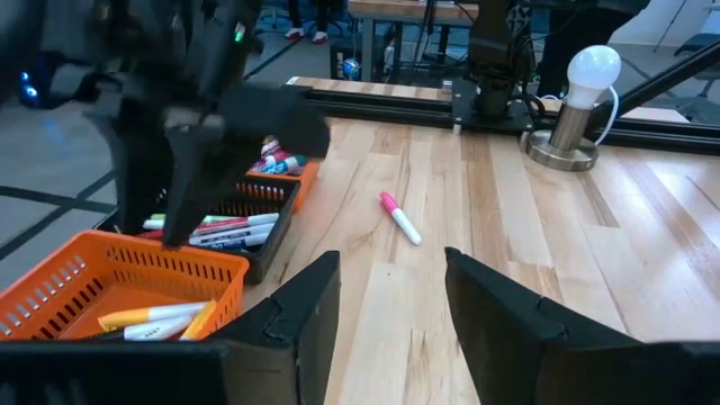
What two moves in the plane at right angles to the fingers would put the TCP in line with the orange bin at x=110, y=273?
231 mm left and 108 mm down
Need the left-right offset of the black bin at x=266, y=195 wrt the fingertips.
112 mm left
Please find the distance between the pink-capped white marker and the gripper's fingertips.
313 mm
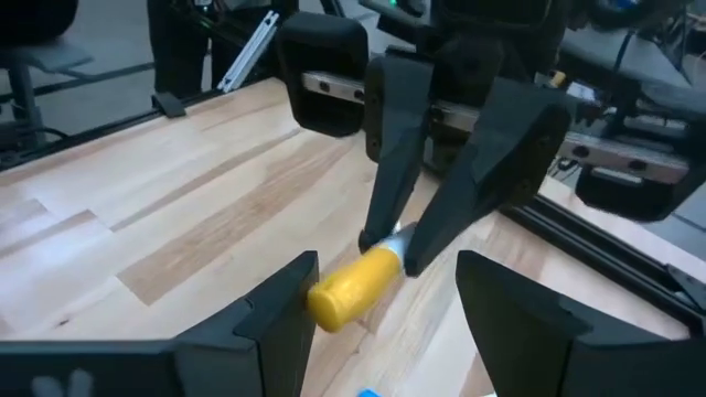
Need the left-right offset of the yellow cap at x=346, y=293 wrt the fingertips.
12 mm left
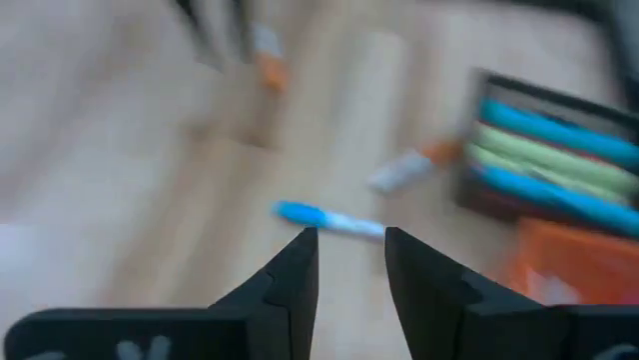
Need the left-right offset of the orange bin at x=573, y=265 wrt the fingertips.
159 mm right
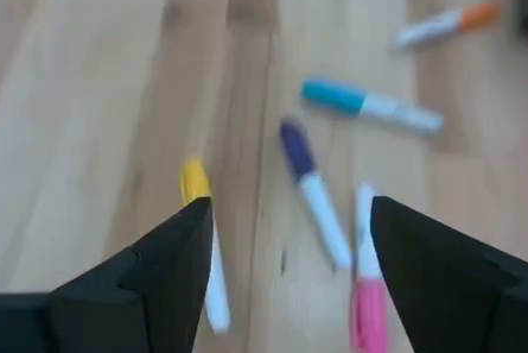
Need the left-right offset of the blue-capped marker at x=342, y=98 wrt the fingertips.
42 mm right
